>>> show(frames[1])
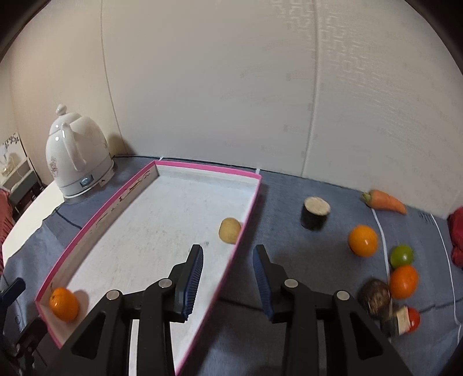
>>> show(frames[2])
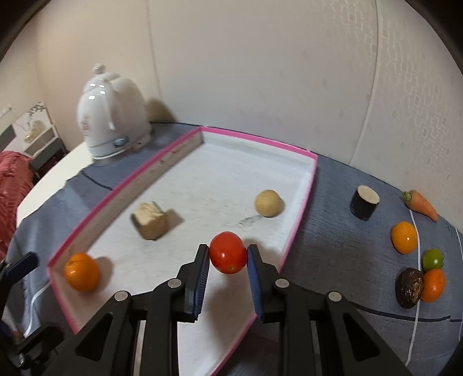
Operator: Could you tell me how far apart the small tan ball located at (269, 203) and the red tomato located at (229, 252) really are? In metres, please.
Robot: 0.073
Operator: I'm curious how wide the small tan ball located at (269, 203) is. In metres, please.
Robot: 0.027
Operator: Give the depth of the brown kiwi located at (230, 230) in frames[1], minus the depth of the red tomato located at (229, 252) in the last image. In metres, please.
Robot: 0.072
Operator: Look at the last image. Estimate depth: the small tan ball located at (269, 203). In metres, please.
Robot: 0.163
